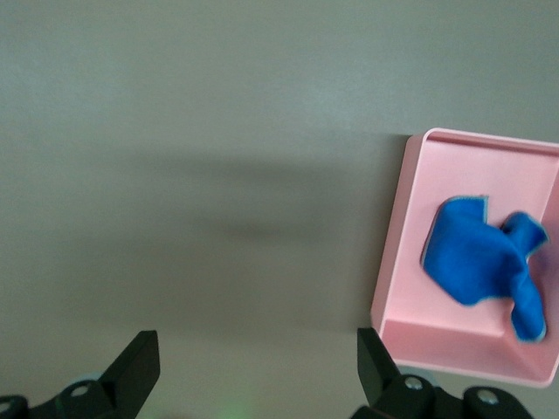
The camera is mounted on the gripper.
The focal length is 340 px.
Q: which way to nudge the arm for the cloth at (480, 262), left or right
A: right
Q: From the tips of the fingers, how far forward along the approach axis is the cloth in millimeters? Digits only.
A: 321
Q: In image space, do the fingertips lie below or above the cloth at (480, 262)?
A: below
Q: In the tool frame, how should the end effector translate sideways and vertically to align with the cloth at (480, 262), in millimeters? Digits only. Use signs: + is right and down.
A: 306, 54
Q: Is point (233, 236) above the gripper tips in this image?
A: yes
